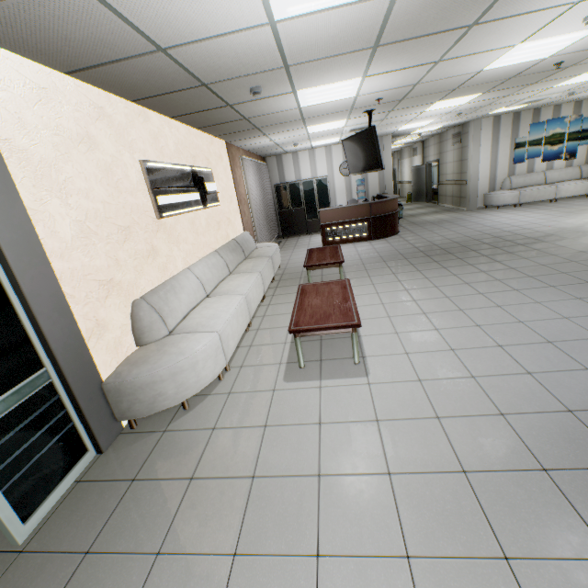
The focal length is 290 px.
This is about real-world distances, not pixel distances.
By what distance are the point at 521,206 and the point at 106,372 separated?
45.9 feet

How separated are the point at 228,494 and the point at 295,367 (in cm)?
156

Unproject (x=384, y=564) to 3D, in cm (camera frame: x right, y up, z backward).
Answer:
(50, -148, -161)

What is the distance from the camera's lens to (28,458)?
216 cm

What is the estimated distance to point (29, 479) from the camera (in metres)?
2.15

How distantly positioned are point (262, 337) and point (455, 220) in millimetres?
9498

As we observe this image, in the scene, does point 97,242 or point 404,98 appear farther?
point 404,98

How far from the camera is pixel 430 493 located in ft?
6.30

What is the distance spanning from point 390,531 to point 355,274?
5.16m

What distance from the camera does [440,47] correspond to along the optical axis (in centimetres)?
354

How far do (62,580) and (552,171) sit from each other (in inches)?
626

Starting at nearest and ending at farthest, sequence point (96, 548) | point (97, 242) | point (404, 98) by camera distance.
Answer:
point (96, 548)
point (97, 242)
point (404, 98)

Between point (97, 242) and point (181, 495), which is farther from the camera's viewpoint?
point (97, 242)

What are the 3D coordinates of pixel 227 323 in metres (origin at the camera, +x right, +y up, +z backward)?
(-0.82, -0.37, -3.63)

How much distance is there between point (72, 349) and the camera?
8.14ft

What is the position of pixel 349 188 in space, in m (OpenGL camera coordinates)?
(2.30, 4.35, -12.15)

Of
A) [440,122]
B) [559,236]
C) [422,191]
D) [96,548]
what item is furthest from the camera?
[422,191]

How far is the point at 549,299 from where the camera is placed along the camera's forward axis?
13.5ft

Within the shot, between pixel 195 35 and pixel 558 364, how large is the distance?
14.6 feet

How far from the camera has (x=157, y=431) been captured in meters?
2.85

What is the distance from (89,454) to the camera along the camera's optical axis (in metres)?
2.62

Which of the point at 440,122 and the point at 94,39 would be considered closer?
the point at 94,39

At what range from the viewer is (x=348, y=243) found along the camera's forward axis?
9602 millimetres
